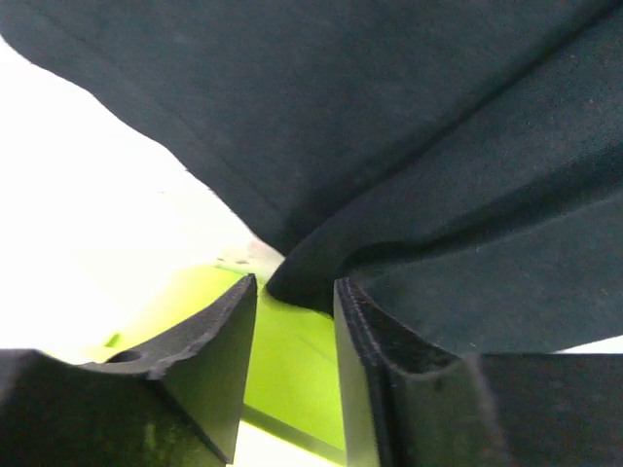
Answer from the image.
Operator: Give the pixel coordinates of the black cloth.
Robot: x=409, y=146
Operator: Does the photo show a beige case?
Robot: no
